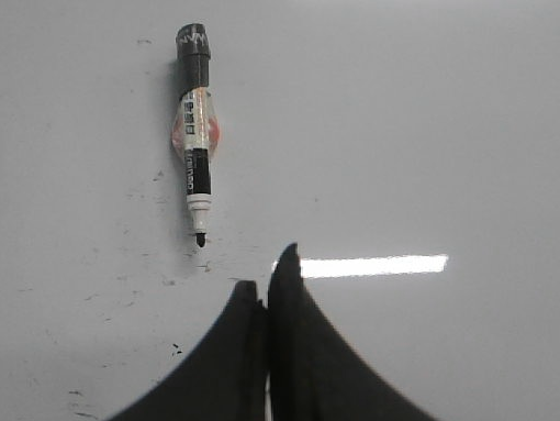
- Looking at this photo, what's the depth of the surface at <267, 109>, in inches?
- 14.0 inches
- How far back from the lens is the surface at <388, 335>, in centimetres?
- 33.5 centimetres
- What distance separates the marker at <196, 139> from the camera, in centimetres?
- 32.1 centimetres
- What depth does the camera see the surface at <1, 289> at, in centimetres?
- 32.2 centimetres
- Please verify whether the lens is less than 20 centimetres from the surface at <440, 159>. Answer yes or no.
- no
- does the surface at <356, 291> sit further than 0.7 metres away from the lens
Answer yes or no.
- no
